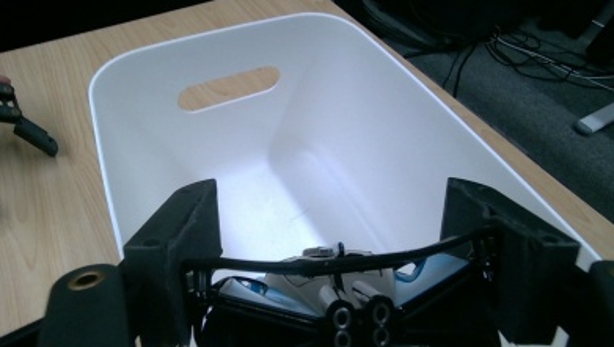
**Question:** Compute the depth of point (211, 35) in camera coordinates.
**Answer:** Roughly 0.224 metres

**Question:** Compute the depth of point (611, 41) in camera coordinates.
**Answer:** Roughly 1.614 metres

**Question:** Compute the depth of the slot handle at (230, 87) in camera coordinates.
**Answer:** Roughly 0.419 metres

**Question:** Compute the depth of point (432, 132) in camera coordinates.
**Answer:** Roughly 0.218 metres

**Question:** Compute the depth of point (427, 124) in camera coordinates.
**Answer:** Roughly 0.220 metres

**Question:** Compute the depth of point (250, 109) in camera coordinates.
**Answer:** Roughly 0.291 metres

